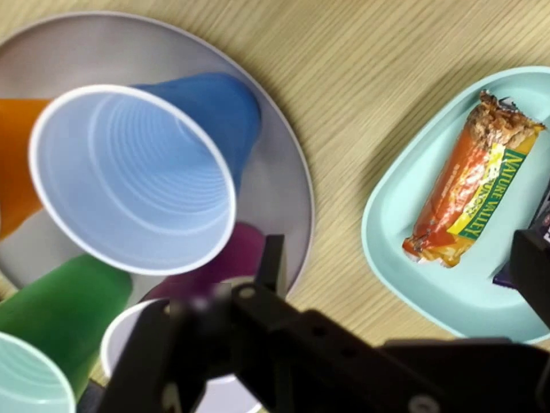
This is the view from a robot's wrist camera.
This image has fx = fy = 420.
As a diptych made by cutting this image in two, which panel omits the orange-green wrapped bar, left or right?
(A) left
(B) right
(A)

Would cropping away the right half of this picture keep the orange-green wrapped bar in view?
(A) no
(B) yes
(A)

